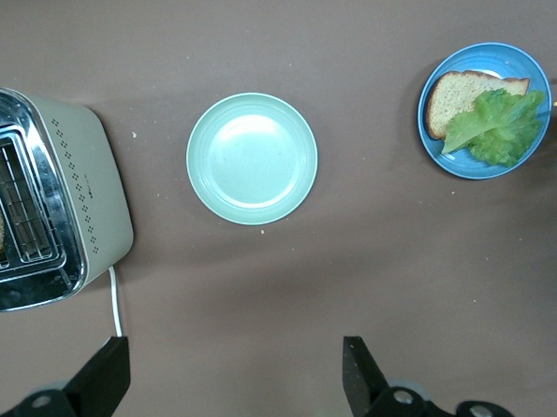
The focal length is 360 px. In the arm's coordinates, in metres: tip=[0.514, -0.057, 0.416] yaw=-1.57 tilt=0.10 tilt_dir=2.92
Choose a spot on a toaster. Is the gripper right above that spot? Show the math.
Toaster: pixel (39, 153)
Going straight down, the gripper lands at: (260, 196)
Error right in the picture: about -0.235 m
Error up in the picture: about 0.079 m
Picture right, in the arm's axes = (cos(yaw), sin(yaw)) = (cos(-1.57), sin(-1.57)) = (0.001, -1.000)
Picture up, in the arm's axes = (-sin(yaw), cos(yaw)) = (1.000, 0.001)
Move = error right * picture right + error up * picture up = -0.235 * (0.001, -1.000) + 0.079 * (1.000, 0.001) = (0.079, 0.235) m
Target = tip + move = (0.514, -0.057) + (0.079, 0.235) = (0.593, 0.178) m
Distance to move = sqrt(0.079^2 + 0.235^2) = 0.248 m
Lined up (within 0.02 m)? 0.248 >= 0.02, so no
